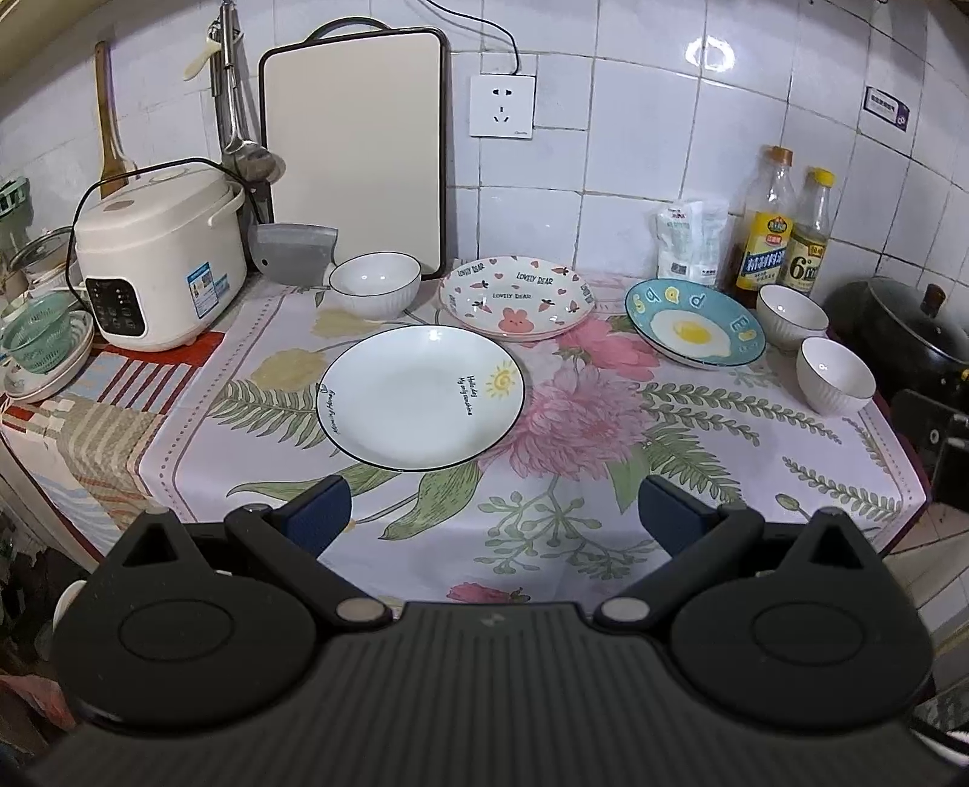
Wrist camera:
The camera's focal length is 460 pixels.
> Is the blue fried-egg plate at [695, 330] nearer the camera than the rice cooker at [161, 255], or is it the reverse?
The rice cooker
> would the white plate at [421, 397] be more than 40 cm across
No
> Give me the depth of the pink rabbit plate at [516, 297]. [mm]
614 mm
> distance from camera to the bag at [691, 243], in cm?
60.0 cm
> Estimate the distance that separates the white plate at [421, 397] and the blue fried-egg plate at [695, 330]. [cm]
36.8 cm
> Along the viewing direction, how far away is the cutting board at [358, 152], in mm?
553 mm
